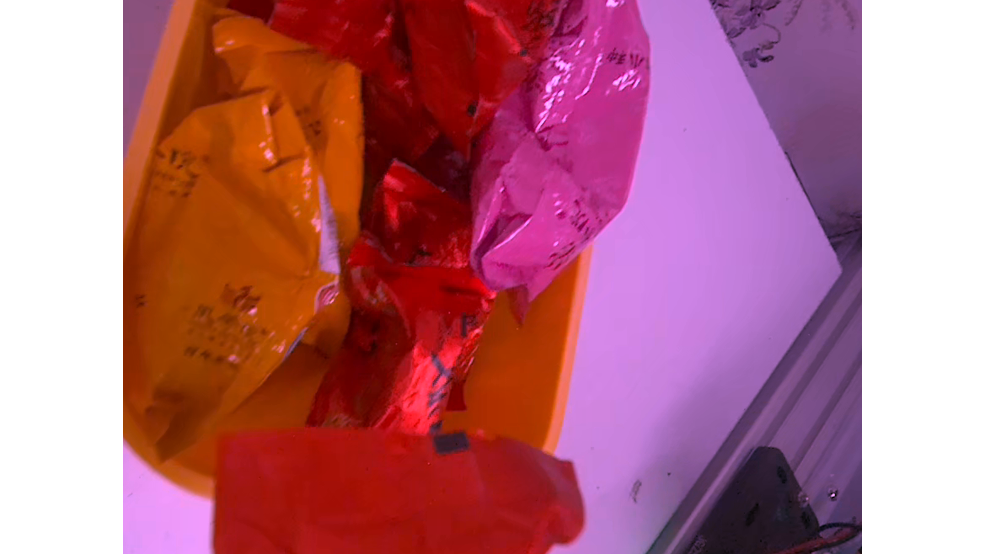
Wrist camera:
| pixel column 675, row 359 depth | 13.9 in |
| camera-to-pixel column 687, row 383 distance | 14.1 in |
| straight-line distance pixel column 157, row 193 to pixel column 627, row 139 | 6.4 in |
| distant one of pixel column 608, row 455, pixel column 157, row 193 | pixel column 608, row 455 |
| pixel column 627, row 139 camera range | 8.9 in |
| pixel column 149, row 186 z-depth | 5.9 in |
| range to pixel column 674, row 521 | 13.2 in |
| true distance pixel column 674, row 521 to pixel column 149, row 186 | 12.4 in |
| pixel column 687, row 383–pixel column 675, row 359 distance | 0.6 in |
